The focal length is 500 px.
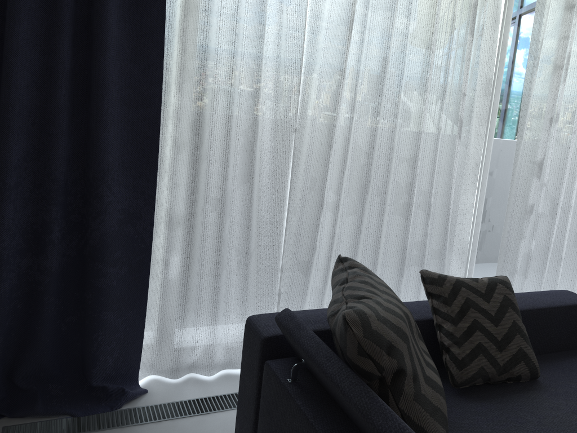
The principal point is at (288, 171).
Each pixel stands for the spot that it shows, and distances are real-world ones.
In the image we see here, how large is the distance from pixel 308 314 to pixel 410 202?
0.98 metres

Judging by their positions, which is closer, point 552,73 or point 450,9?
point 450,9

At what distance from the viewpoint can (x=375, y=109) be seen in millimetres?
2324

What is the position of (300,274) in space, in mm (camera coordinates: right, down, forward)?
(54, 480, 2325)

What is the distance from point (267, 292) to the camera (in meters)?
2.28

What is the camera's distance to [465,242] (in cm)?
272

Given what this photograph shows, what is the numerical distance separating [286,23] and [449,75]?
935mm

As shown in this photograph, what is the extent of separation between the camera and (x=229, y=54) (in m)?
2.04

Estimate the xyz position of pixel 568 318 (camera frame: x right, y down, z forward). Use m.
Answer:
(1.21, 0.63, 2.15)

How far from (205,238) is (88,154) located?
23.9 inches

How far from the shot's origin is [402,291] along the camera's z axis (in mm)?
2625

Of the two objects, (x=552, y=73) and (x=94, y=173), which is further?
(x=552, y=73)

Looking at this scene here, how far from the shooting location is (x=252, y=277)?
2.22m

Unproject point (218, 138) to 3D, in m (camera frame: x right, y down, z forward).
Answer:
(-0.29, -0.14, 2.09)

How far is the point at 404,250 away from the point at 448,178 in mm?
440

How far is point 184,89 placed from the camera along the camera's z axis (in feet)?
6.61

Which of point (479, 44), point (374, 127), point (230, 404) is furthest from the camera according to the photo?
point (479, 44)

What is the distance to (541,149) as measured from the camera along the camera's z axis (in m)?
2.72

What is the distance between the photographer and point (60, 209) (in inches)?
71.0

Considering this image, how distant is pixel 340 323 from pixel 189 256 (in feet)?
3.36

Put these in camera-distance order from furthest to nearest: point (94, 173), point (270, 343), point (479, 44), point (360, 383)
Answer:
1. point (479, 44)
2. point (94, 173)
3. point (270, 343)
4. point (360, 383)

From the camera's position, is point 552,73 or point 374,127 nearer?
point 374,127

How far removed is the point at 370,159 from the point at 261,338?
3.54 feet
